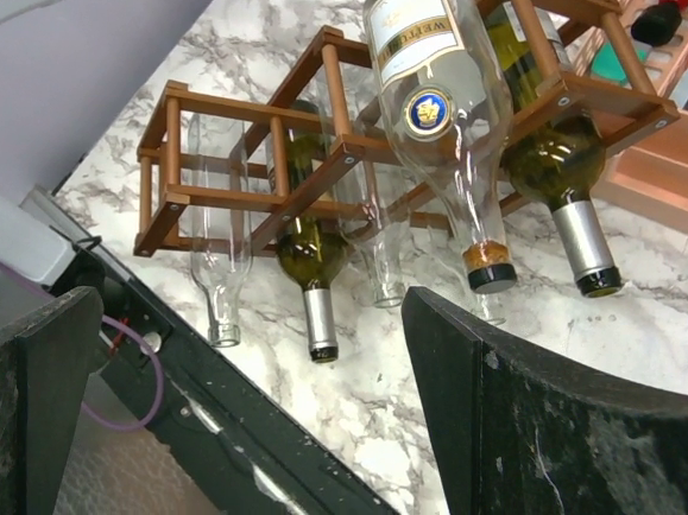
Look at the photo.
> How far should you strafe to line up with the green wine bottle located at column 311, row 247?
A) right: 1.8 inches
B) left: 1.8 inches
A
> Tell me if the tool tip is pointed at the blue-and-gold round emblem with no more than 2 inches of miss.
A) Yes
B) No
B
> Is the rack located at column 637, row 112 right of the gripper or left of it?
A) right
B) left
A
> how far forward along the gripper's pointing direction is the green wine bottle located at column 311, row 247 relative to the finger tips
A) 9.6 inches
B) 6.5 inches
A
